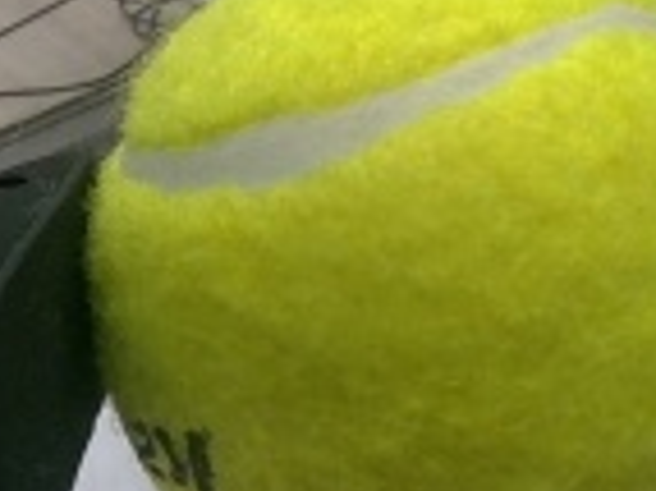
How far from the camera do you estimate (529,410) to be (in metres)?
0.08

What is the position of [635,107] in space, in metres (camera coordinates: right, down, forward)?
(0.026, -0.011, 0.083)

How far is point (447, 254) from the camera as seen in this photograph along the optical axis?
0.260ft

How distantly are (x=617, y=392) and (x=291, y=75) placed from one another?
1.51 inches

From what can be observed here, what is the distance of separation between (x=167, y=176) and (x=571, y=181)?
36 mm

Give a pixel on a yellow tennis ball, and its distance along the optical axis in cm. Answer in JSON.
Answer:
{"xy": [438, 268], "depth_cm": 7.9}

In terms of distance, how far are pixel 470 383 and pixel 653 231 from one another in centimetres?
2.0

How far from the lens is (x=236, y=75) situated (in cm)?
8.8

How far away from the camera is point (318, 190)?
82 millimetres

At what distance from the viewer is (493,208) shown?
0.259 ft

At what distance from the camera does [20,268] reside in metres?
0.09

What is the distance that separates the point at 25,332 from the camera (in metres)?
0.09

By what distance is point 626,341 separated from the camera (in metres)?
0.08

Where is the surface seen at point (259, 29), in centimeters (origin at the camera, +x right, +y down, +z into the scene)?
(-0.6, -1.9, 8.9)
